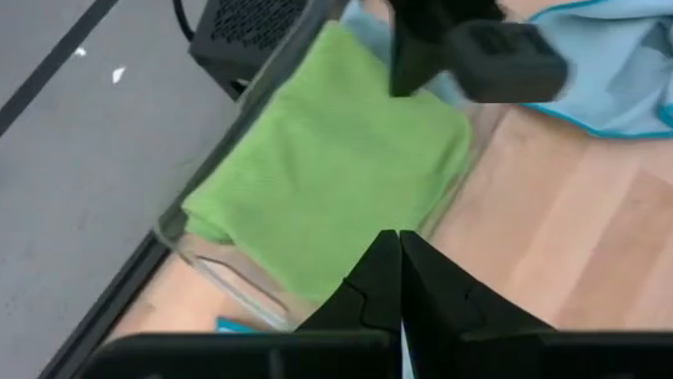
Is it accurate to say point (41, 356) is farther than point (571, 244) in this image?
Yes

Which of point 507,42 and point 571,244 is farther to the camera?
point 571,244

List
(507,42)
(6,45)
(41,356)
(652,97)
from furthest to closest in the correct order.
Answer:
(6,45)
(41,356)
(652,97)
(507,42)

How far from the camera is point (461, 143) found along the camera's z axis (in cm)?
30.2

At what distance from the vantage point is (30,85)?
1.436 meters

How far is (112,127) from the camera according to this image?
136.6 centimetres

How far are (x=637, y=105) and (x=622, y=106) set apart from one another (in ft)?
0.036

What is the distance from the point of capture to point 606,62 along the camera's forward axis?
1.112ft

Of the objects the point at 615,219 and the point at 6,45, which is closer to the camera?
the point at 615,219

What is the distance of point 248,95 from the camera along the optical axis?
1.227ft

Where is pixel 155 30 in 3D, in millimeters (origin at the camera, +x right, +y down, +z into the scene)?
(-620, -548, 1408)

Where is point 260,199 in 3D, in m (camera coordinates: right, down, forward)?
(-0.051, 0.007, 0.278)

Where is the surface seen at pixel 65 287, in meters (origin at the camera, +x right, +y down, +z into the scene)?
(-0.835, 0.303, 1.292)

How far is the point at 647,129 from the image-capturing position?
0.326 meters

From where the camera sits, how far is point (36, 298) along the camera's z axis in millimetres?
1298

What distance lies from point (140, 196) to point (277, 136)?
1.170 m

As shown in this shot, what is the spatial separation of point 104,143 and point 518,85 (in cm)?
146.1

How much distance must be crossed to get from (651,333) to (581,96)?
37.2cm

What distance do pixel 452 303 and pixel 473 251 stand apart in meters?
0.288

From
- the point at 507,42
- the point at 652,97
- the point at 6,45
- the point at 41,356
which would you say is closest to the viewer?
the point at 507,42

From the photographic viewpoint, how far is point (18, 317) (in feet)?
4.250

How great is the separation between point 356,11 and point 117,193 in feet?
4.056

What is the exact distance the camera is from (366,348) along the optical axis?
0.035m
